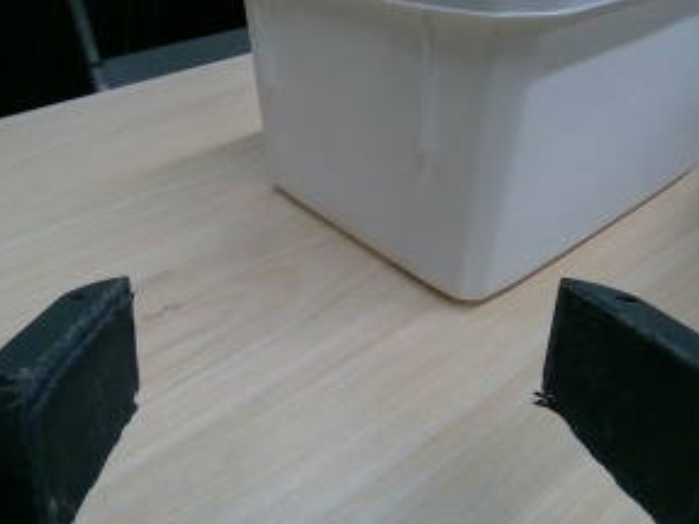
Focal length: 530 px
1. Which object, the point at (242,186) or the point at (578,359), has more distance to the camera?
(A) the point at (242,186) (B) the point at (578,359)
A
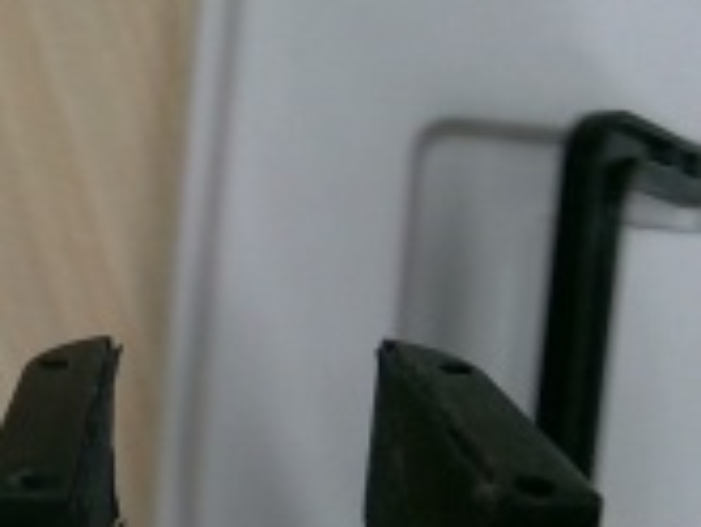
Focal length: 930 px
2. Which object, the point at (494,422) or the point at (584,346), has more distance to the camera?
(A) the point at (494,422) (B) the point at (584,346)
B
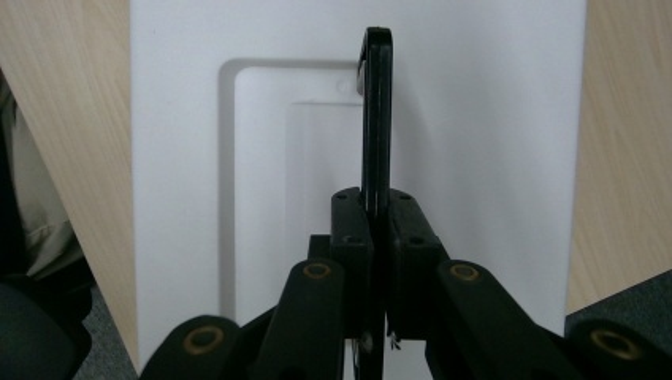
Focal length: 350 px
3. Which object, the point at (409,263) or the point at (73,216), has more distance to the camera?
(A) the point at (73,216) (B) the point at (409,263)
A
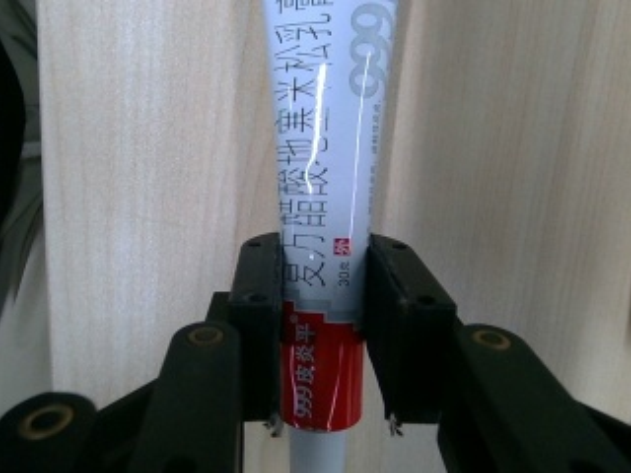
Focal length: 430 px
4. Which object, the point at (219,198) or the point at (614,330), has more distance to the camera?
(A) the point at (614,330) (B) the point at (219,198)
A
